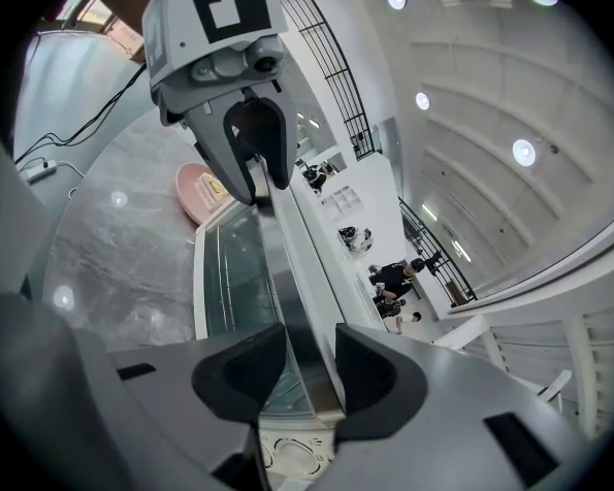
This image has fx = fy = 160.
Along the camera's viewing axis, the handle at 294,296 is 0.1 m out.
The depth of point 383,225 is 3.7 m.
As the crow flies, the handle at 294,296 to point 385,258 is 3.8 m.
Of point 353,243 and point 338,160, the lower depth value goes to point 353,243.
